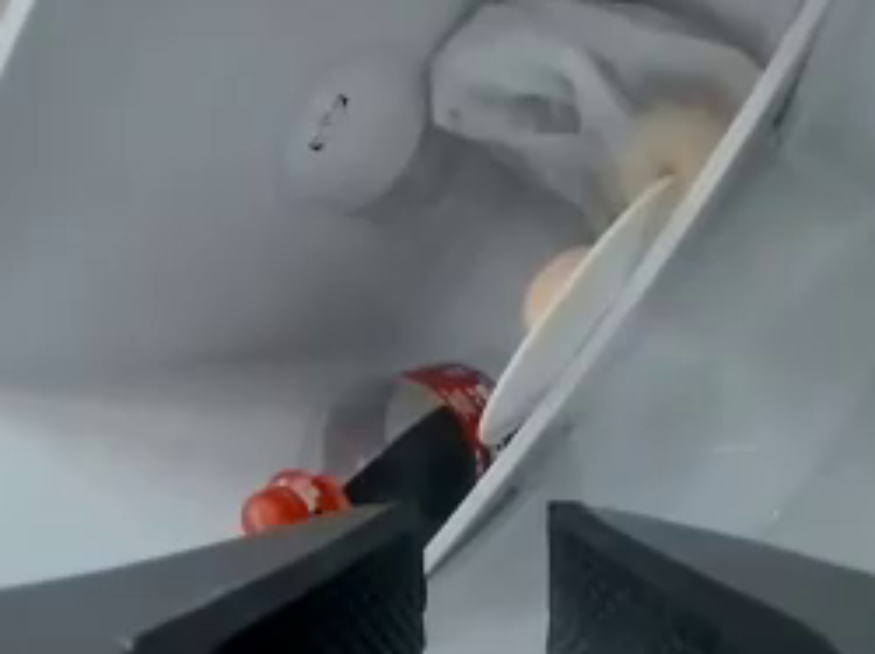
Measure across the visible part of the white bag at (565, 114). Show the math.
Real size ≈ 12.9 cm
Edge pixels: (526, 172), (639, 7)
Apparent size = √((639 − 526)² + (172 − 7)²) = 200 px
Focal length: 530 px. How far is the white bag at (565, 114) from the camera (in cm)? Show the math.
Depth = focal length × real size / apparent size = 530 × 12.9 / 200 = 34.2 cm
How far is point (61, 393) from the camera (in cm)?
25.1
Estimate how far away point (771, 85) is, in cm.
19.4
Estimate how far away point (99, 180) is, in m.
0.222
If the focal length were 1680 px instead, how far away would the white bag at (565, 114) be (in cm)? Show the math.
Depth = focal length × real size / apparent size = 1680 × 12.9 / 200 = 108.4 cm
